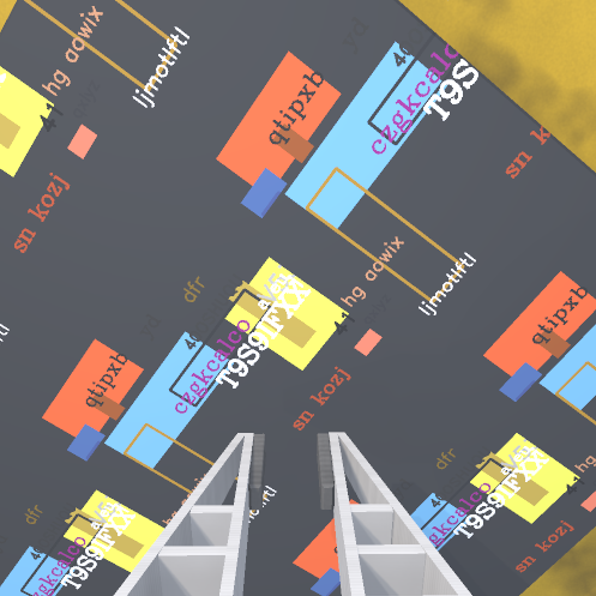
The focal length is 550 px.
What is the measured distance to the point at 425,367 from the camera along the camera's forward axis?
13.5 cm

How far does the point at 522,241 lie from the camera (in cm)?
12.6

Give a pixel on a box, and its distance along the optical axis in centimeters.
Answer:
[271,292], 12.8 centimeters

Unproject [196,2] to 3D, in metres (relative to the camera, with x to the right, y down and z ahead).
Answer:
(-0.020, -0.058, 0.109)

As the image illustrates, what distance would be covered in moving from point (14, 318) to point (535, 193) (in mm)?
122

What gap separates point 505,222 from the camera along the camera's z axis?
12.4 cm

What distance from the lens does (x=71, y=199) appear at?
12.1cm

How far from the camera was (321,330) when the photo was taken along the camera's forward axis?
13.1 centimetres

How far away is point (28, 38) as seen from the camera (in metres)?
0.11

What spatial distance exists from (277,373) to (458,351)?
0.04 m

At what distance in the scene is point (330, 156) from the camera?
0.12m

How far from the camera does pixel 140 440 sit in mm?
140

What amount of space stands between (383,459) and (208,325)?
0.188 ft

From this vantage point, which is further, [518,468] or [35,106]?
[518,468]

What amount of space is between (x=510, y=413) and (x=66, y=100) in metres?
0.13

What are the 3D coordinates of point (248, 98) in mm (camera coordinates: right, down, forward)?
(-10, -41, 115)
